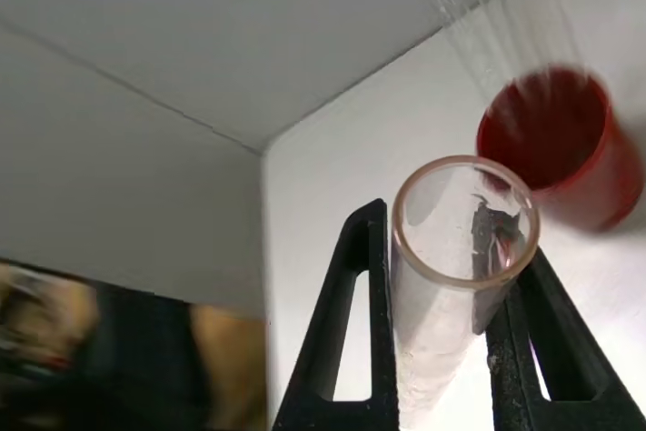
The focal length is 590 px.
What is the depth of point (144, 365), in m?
1.132
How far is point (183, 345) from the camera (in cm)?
122.8
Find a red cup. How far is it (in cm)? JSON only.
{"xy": [551, 134], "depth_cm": 36.9}
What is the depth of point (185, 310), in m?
1.299
